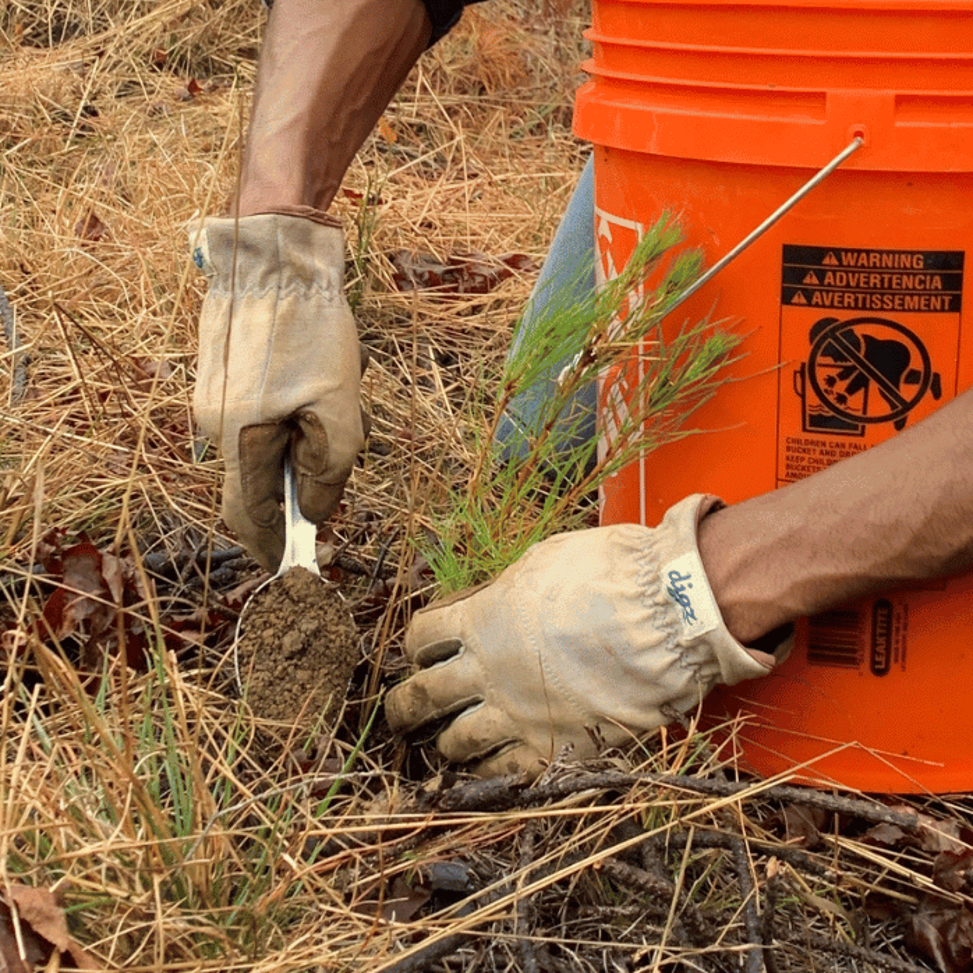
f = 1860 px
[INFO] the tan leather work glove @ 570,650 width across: 10.8 cm
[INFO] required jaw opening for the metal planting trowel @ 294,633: 6.4 cm
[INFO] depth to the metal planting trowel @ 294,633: 98.0 cm
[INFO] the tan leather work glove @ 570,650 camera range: 95.4 cm
